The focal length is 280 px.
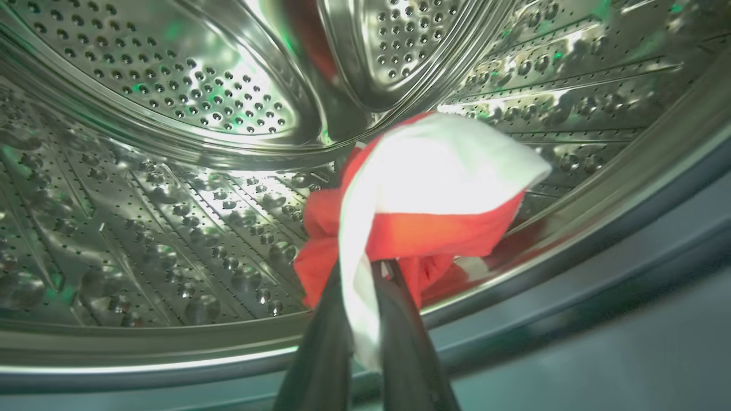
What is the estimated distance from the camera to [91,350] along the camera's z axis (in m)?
0.150

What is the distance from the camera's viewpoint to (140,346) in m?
0.156

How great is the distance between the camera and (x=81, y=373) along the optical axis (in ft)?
0.449

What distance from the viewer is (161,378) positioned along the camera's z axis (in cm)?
14.8
